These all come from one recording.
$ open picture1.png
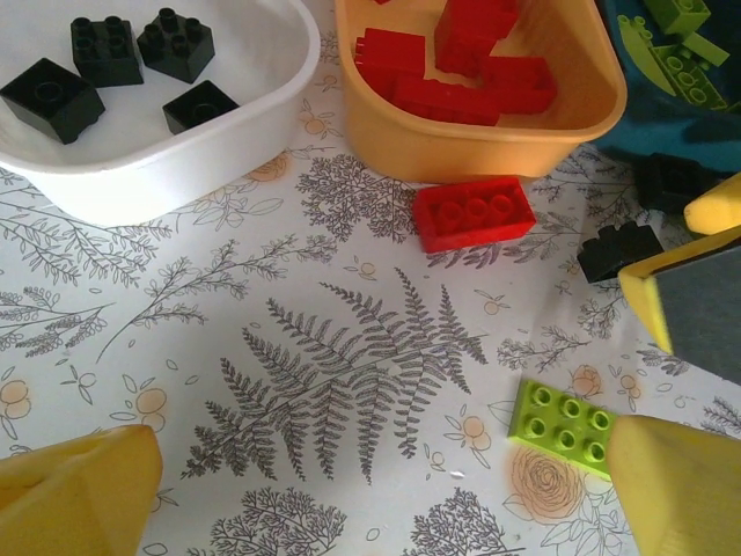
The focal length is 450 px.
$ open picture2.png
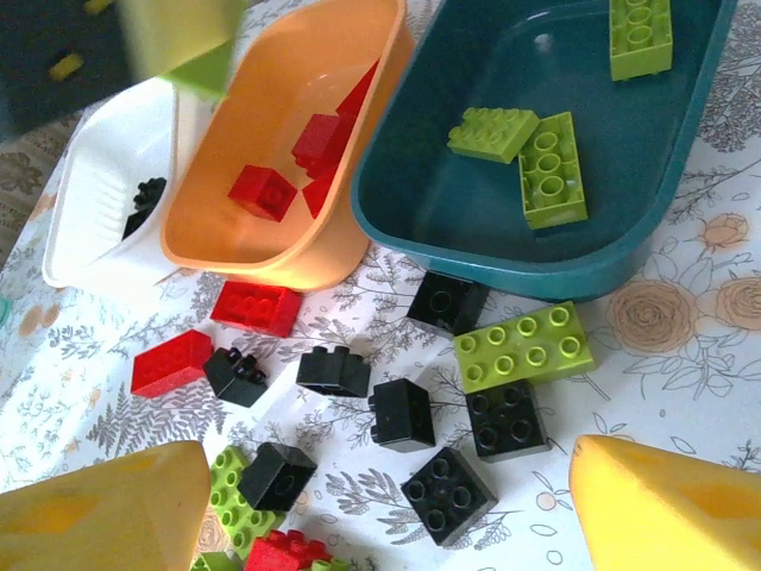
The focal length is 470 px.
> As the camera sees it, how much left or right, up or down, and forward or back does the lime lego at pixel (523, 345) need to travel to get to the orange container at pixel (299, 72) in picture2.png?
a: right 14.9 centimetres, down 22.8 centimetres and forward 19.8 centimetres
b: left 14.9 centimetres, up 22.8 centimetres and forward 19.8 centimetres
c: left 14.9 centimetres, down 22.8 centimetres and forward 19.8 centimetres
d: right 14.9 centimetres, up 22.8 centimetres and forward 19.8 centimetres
b
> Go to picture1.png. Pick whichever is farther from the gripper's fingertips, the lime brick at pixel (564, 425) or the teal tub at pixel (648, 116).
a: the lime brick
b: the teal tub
b
